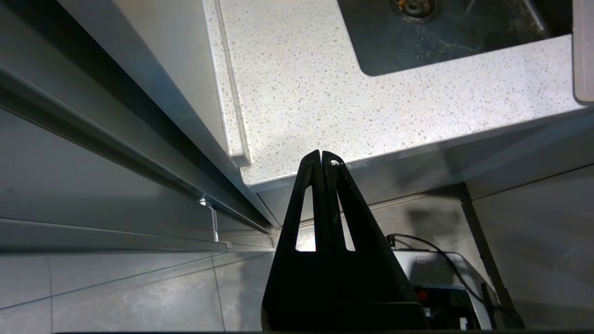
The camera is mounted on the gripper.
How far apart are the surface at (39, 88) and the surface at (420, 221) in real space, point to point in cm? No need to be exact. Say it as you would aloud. one hundred twenty-seven centimetres
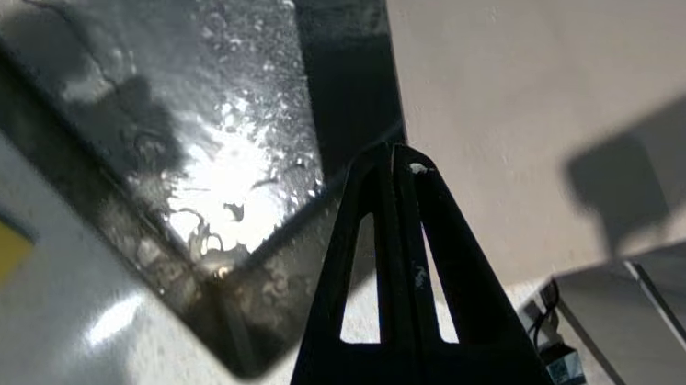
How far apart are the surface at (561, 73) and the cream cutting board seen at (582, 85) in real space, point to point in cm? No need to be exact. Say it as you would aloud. two centimetres
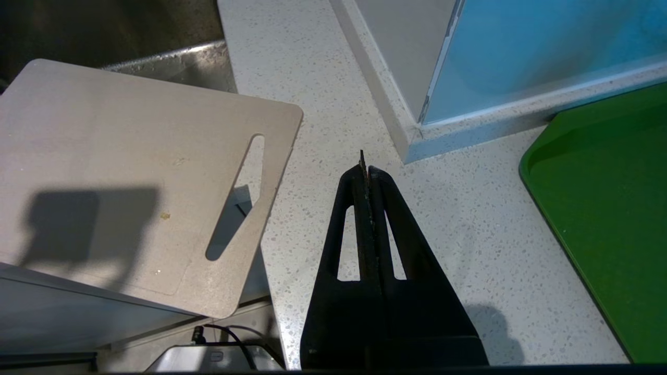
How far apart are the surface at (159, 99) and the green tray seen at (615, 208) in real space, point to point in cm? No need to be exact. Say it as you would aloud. fifty-three centimetres
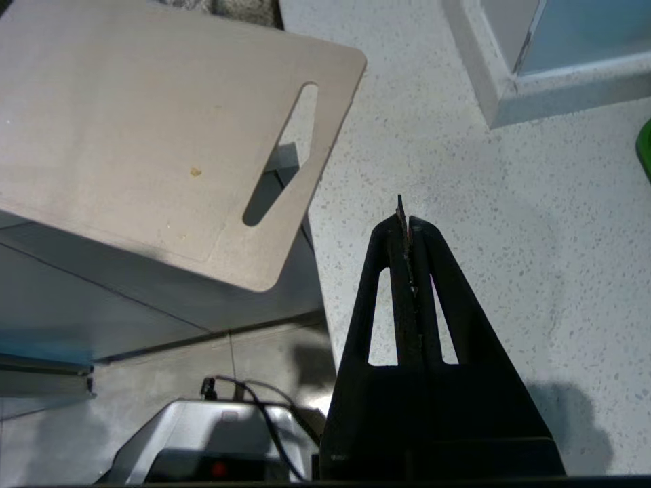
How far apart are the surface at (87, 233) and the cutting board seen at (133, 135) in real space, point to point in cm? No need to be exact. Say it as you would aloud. ten centimetres
